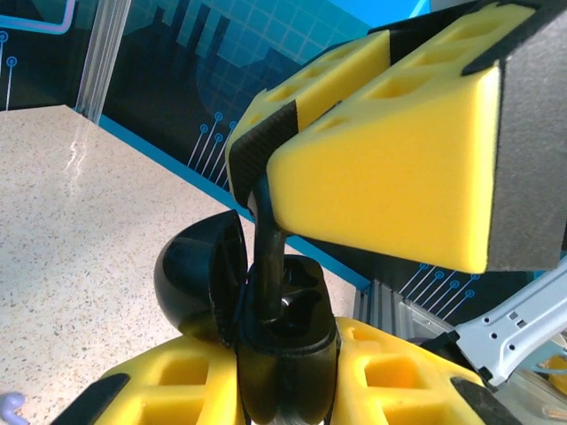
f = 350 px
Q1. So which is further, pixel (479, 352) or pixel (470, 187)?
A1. Pixel (479, 352).

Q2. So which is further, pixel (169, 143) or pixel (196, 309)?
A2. Pixel (169, 143).

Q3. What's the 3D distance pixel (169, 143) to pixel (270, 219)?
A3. Approx. 75.1cm.

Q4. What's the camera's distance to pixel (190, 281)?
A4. Approx. 6.3cm.

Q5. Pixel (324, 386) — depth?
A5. Approx. 6.4cm.

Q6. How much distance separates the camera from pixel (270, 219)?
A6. Approx. 6.6cm.

